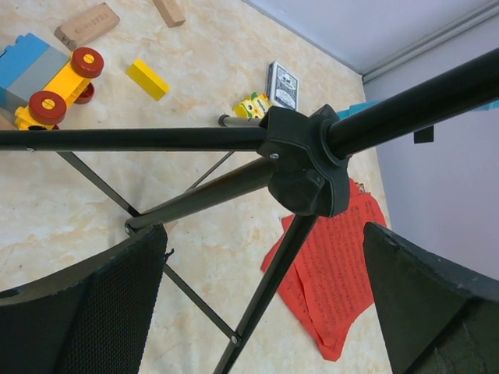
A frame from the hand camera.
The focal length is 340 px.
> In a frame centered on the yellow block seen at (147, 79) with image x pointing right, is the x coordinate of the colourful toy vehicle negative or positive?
negative
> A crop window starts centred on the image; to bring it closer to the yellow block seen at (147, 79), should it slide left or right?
left
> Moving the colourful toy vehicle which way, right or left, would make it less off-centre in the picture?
right
